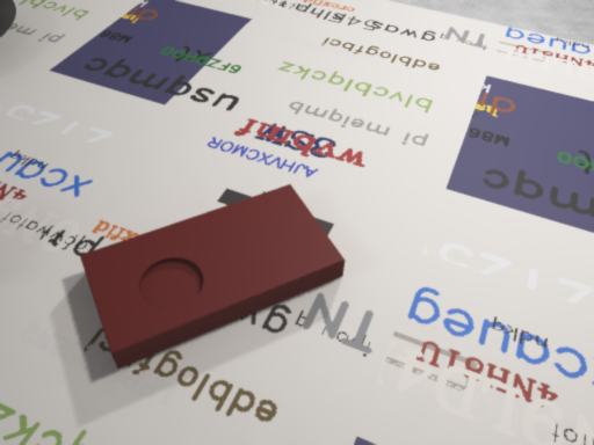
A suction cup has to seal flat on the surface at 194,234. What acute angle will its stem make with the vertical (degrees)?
0

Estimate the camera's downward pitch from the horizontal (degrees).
48

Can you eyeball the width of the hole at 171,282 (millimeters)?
33

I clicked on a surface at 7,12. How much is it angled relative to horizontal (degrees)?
27

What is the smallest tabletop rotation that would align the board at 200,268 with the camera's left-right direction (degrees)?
27

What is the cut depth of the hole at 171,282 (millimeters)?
3

